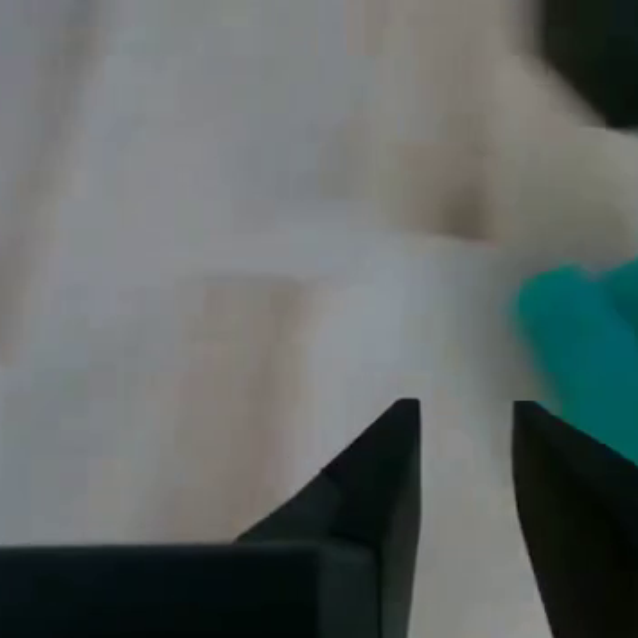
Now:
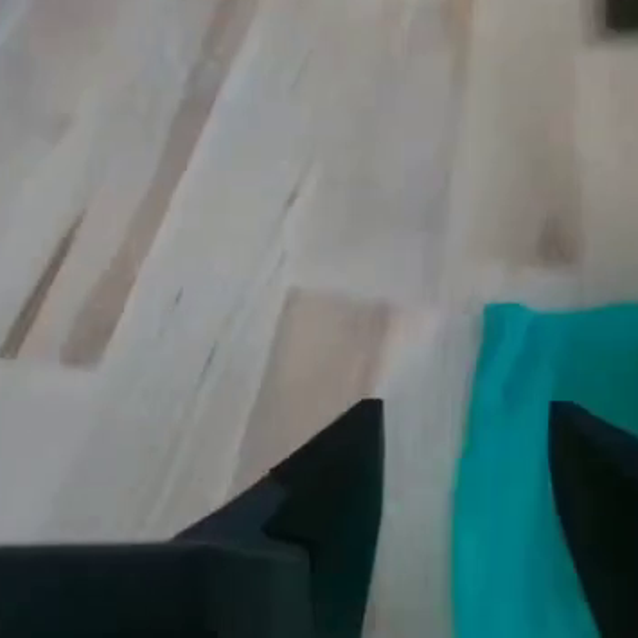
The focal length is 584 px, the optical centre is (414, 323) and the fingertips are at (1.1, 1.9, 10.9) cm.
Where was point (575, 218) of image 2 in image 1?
[485, 187]
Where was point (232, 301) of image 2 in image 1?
[132, 289]
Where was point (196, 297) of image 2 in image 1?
[93, 287]
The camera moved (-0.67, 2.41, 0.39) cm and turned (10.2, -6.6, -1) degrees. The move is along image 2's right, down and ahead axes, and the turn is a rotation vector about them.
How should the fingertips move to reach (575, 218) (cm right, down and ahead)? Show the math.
Match in image 1: (485, 187)
Lens distortion: small
Corrected for the turn = (485, 187) rotated by (-10.2, 6.6, 1) degrees = (554, 294)
Parallax in y = 294 - 218 = 76 px
Pixels from centre = 294 - 323 = -29 px
Depth = (focal length * move down - pixels from centre * move ahead) / parallax = (584 * 2.41 - (-29) * 0.39) / 76 = (1407.44 - (-11.31)) / 76 = 1418.75 / 76 = 18.7 cm
Right of the camera = (x - centre x) * depth / focal length = (575 - 414) * 18.7 / 584 = 5.2 cm
Down from the camera = (y - centre y) * depth / focal length = (218 - 323) * 18.7 / 584 = -3.4 cm
Offset = (right, down, depth) - fingertips = (5.2, -3.4, 18.7) - (1.1, 1.9, 10.9) = (4.1, -5.3, 7.8) cm
Would closing now pinch that exact spot? no
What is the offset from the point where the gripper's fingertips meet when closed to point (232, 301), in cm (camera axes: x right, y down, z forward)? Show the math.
Match in image 1: (132, 289)
Lens distortion: small
Corrected for the turn = (132, 289) rotated by (-10.2, 6.6, 1) degrees = (210, 388)
Parallax in y = 388 - 301 = 87 px
Pixels from centre = 388 - 323 = 65 px
Depth = (focal length * move down - pixels from centre * move ahead) / parallax = (584 * 2.41 - 65 * 0.39) / 87 = (1407.44 - 25.35) / 87 = 1382.09 / 87 = 15.9 cm
Right of the camera = (x - centre x) * depth / focal length = (232 - 414) * 15.9 / 584 = -5.0 cm
Down from the camera = (y - centre y) * depth / focal length = (301 - 323) * 15.9 / 584 = -0.6 cm
Offset = (right, down, depth) - fingertips = (-5.0, -0.6, 15.9) - (1.1, 1.9, 10.9) = (-6.1, -2.5, 5.0) cm
Would closing now pinch that exact spot? no
